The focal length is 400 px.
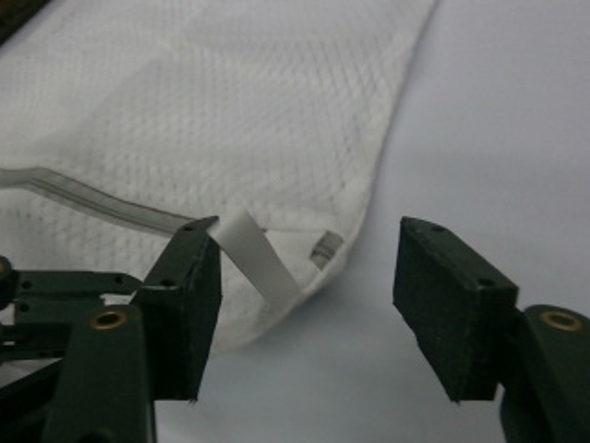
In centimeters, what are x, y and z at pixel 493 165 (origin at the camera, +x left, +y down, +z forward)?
(-7.6, -2.2, 15.7)

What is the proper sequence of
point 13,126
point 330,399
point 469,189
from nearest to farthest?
point 330,399, point 469,189, point 13,126

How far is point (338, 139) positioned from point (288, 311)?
0.268ft

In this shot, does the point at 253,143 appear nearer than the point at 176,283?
No

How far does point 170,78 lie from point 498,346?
0.706ft

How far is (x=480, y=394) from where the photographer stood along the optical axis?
0.073 meters

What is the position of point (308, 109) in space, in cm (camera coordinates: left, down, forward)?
(-0.6, -5.3, 19.1)

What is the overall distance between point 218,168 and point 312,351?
3.62 inches

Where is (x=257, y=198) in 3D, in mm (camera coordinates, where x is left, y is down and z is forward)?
(16, -10, 168)

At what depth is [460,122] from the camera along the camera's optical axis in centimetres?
17.1

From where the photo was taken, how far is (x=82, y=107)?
0.229 m

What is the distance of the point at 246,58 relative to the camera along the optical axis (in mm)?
222

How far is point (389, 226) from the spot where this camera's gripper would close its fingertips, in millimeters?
50

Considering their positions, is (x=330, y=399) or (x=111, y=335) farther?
(x=330, y=399)

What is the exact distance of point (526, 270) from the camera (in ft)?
0.437

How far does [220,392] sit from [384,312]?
0.196ft

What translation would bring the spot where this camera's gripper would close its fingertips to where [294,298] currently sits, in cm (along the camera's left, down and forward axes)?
(0.4, 1.9, 2.2)

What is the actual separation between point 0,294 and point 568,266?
17.6cm

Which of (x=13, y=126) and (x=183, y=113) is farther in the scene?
(x=13, y=126)

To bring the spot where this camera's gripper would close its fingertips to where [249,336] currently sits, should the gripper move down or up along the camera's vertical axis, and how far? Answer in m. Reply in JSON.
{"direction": "down", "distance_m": 0.033}

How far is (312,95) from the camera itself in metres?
0.195

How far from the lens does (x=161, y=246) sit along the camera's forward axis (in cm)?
16.3

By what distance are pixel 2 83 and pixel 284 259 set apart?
0.255m

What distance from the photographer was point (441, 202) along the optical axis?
0.153m

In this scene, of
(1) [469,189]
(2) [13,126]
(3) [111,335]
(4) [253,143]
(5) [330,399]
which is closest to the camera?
(3) [111,335]

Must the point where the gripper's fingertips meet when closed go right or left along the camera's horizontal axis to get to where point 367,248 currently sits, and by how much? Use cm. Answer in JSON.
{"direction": "right", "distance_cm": 2.3}

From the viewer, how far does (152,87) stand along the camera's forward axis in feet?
0.739
